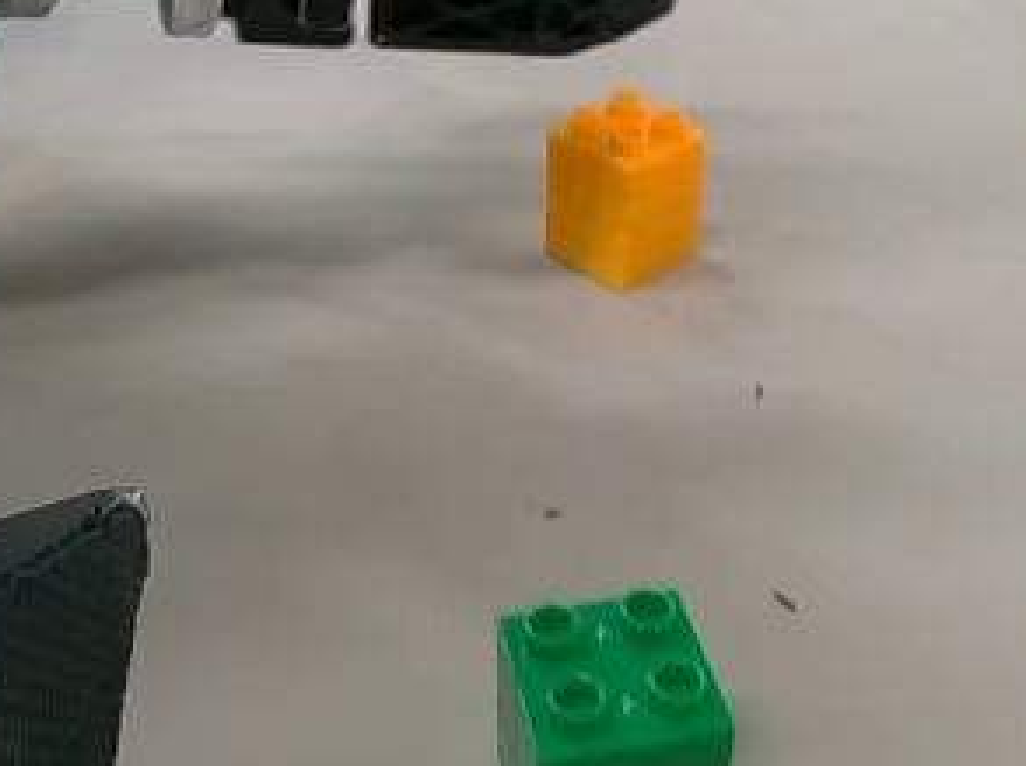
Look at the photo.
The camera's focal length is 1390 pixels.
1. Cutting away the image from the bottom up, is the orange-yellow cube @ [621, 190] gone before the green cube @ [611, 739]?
No
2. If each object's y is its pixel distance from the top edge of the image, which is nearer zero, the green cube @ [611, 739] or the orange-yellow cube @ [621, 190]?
The orange-yellow cube
